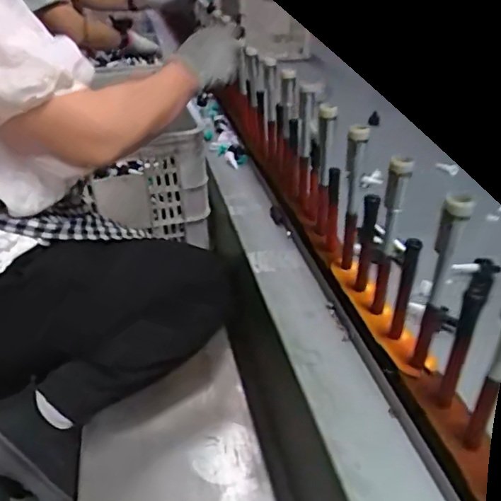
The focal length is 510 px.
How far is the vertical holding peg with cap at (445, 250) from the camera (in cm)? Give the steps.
Edge pixels: (463, 195), (410, 365)
Actual span ≈ 18.5 cm
Apparent span = √((463 − 410)² + (365 − 195)²) = 178 px
Distance from the camera = focal length × actual span ÷ apparent span = 510 × 18.5 ÷ 178 = 53.0 cm
